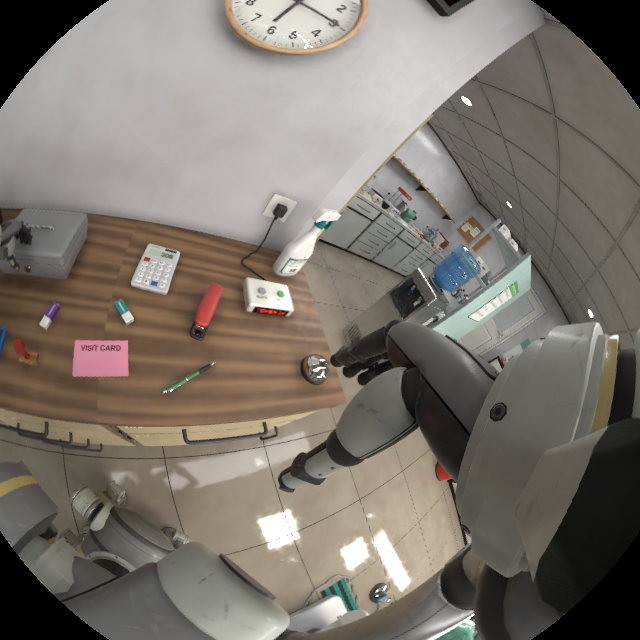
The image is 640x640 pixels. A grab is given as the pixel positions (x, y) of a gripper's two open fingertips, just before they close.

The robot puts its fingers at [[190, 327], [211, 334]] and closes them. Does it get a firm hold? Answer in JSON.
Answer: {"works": false, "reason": "off_balance"}

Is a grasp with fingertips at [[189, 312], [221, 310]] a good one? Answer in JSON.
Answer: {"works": true}

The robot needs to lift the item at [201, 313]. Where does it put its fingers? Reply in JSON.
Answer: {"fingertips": [[196, 303], [218, 312]]}

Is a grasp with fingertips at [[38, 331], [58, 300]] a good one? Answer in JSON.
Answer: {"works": true}

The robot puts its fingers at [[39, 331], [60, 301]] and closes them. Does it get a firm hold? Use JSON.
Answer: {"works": true}

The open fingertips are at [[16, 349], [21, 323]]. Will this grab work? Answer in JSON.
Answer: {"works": false, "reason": "finger_hits_object"}

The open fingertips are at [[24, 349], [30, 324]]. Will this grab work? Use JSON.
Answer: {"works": false, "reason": "finger_hits_object"}

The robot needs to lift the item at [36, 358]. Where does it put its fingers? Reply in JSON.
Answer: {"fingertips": [[22, 367], [24, 338]]}

